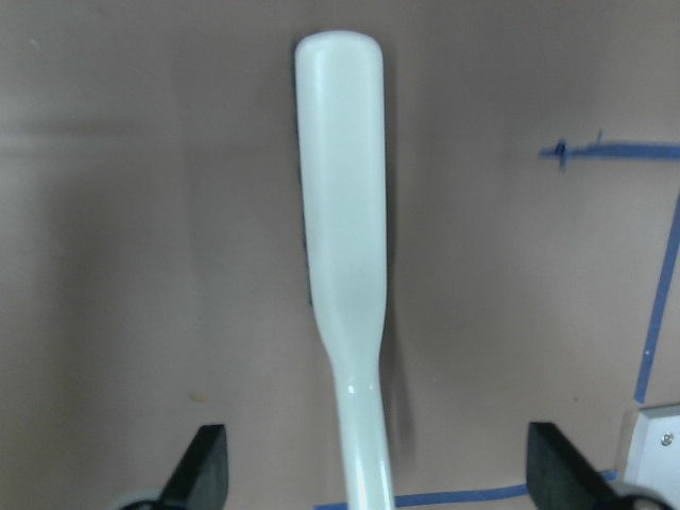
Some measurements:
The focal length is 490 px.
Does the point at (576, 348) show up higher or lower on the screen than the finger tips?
higher
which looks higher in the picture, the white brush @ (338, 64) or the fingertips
the white brush @ (338, 64)
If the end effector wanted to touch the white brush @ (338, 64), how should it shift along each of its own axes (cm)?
left 1.5 centimeters, then up 13.2 centimeters, then forward 6.3 centimeters
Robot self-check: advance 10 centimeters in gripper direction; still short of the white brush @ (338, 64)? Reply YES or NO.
NO
